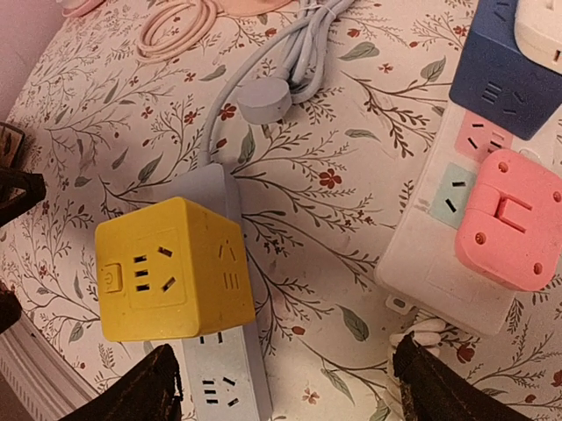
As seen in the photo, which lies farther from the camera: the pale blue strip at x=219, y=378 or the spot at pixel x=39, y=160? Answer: That would be the spot at pixel x=39, y=160.
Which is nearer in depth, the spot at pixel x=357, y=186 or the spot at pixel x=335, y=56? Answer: That would be the spot at pixel x=357, y=186.
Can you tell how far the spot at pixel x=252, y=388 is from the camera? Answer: About 14.7 cm from the camera.
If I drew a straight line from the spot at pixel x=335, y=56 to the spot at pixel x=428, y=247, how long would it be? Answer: I'd say 16.8 cm.
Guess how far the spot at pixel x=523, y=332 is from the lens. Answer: Depth: 13.4 cm.
